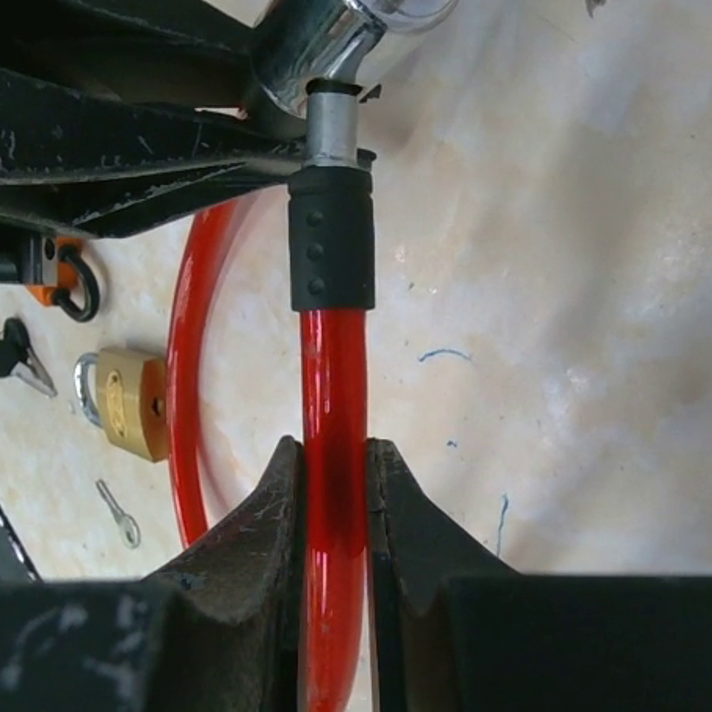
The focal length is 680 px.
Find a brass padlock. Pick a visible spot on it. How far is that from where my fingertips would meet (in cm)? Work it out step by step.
Where the fingertips would meet: pixel (349, 450), depth ≈ 14.9 cm
Brass padlock: pixel (124, 406), depth ≈ 30.4 cm
Forward = object depth - fingertip depth = 30.4 - 14.9 = 15.5 cm
Right of the fingertips ≈ -10.5 cm
Down from the fingertips ≈ 0.2 cm
Straight-line distance = √(forward² + right² + down²) = √(15.5² + (-10.5)² + 0.2²) = 18.7 cm
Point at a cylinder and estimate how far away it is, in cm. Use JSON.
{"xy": [345, 22], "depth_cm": 10.7}
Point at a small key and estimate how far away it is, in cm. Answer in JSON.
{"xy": [129, 530], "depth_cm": 36.3}
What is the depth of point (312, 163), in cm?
12.0
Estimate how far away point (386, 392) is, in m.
0.222
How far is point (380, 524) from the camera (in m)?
0.095
